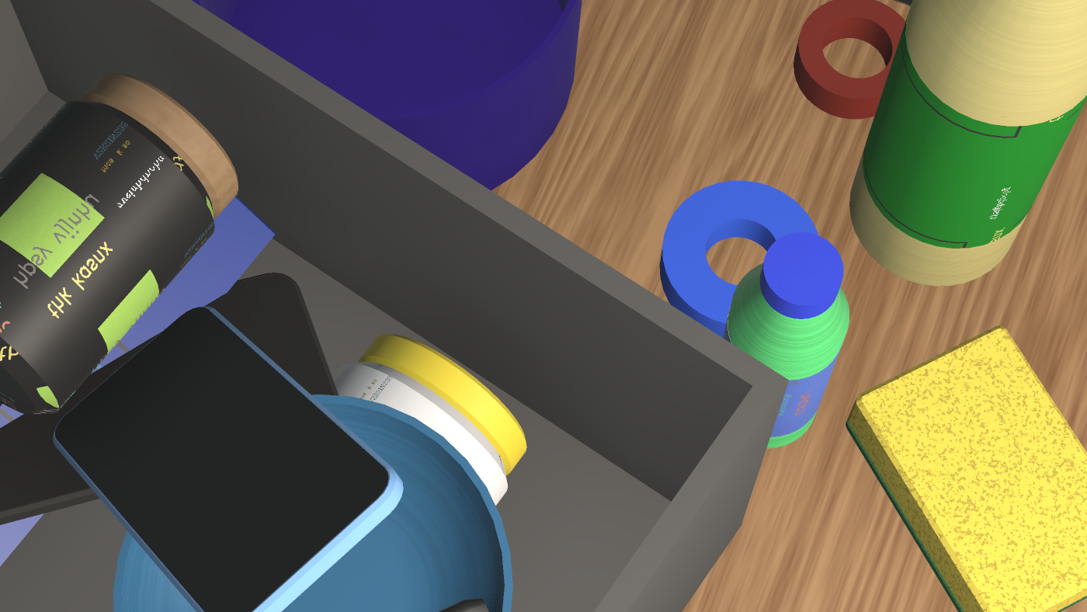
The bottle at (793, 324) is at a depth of 797mm.
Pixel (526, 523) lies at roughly 884mm from the camera.
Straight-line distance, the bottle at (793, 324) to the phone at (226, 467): 221mm.
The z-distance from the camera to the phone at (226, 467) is 727mm.
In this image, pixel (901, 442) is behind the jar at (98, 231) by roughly 120mm.
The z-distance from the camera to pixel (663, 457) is 849mm.
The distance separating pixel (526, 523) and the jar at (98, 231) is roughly 235mm.
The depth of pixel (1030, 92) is 771mm.
